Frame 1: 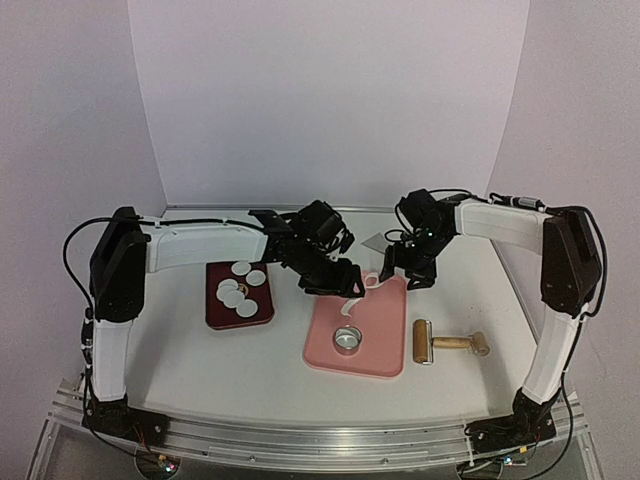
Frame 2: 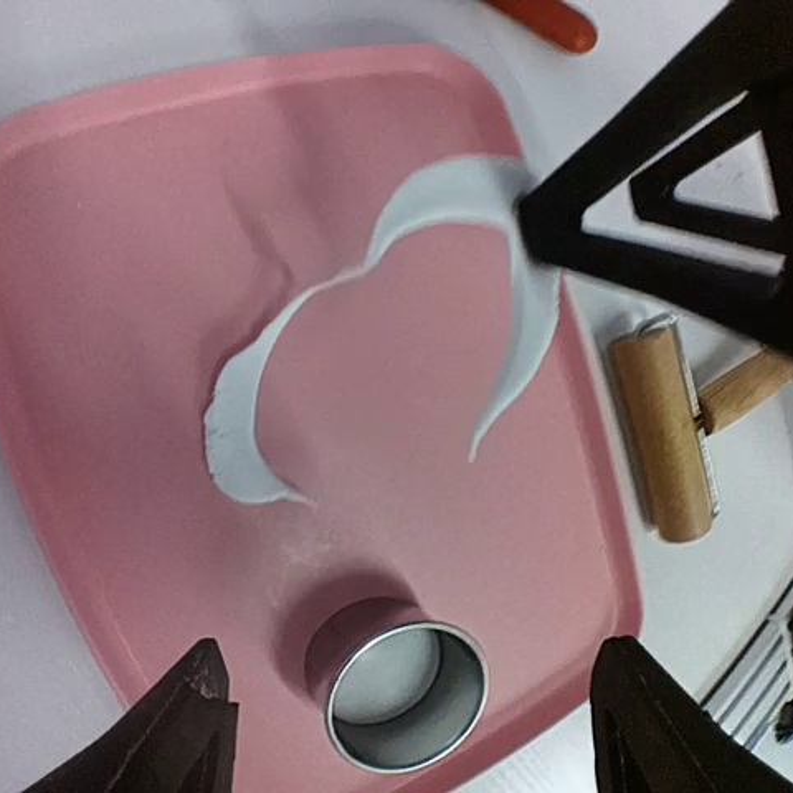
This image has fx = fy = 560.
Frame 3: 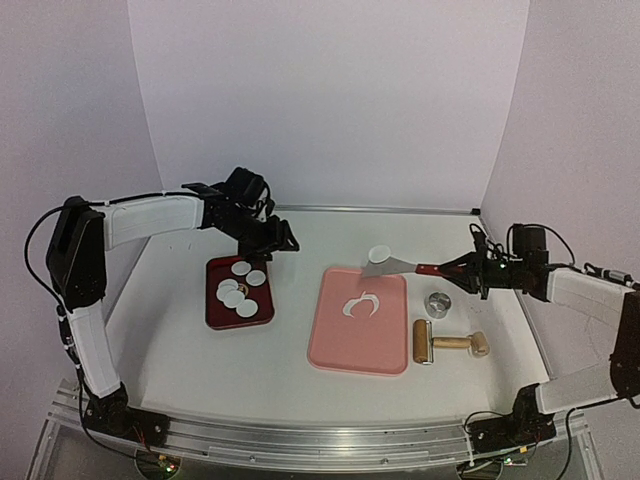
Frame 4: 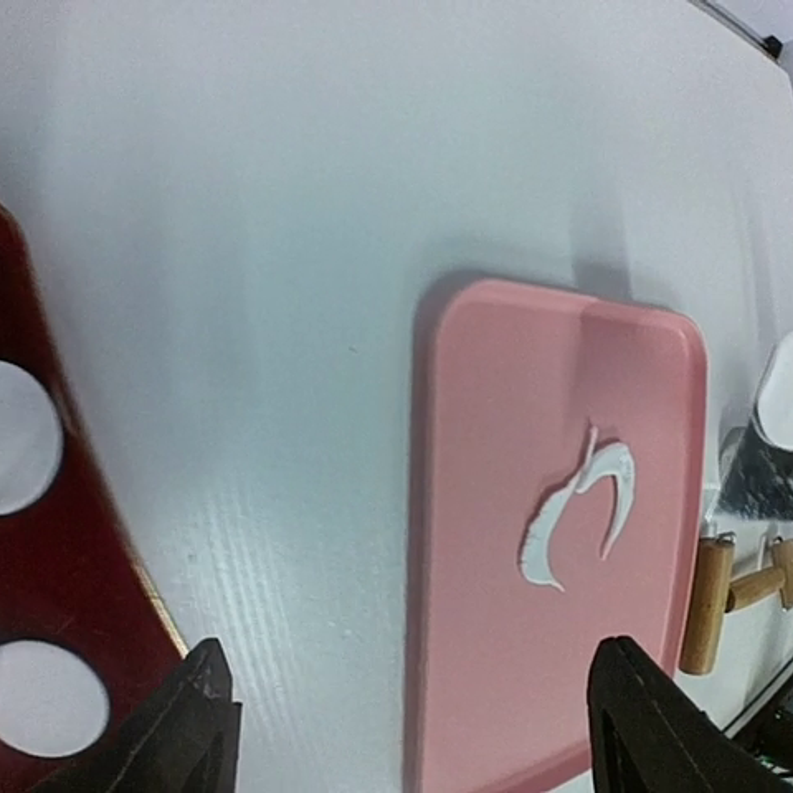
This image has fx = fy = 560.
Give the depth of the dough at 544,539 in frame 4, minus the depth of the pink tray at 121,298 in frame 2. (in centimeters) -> 11.8
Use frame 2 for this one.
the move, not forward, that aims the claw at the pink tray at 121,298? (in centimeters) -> left: 9.9; up: 4.2
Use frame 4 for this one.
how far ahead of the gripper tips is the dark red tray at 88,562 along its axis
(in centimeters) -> 6.7
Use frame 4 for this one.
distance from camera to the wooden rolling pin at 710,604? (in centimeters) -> 35.2
